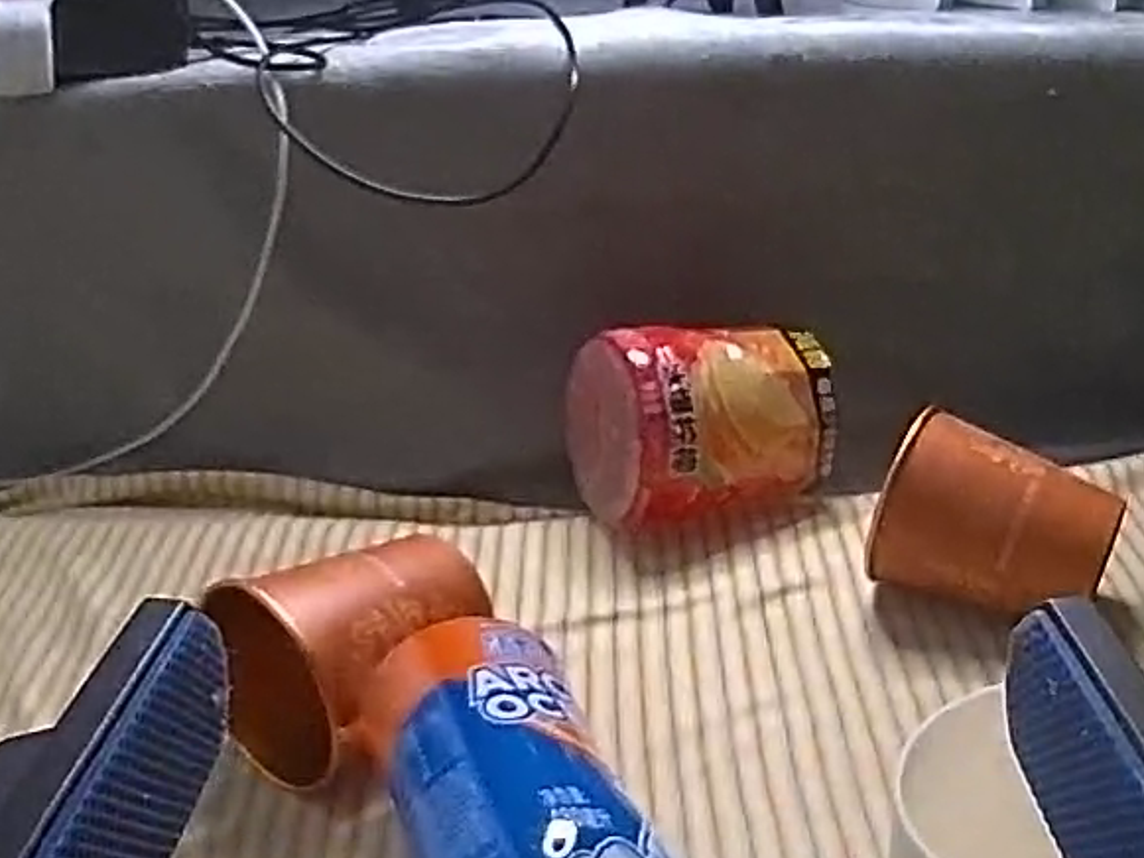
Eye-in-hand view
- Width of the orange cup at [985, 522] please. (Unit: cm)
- Around 5.9 cm across.
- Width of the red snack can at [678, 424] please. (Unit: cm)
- Around 7.7 cm across.
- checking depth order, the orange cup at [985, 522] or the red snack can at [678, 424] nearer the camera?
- The orange cup is closer.
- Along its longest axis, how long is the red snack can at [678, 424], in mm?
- It's about 116 mm long.
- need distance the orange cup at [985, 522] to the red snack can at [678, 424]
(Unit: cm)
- The distance is about 12.9 cm.
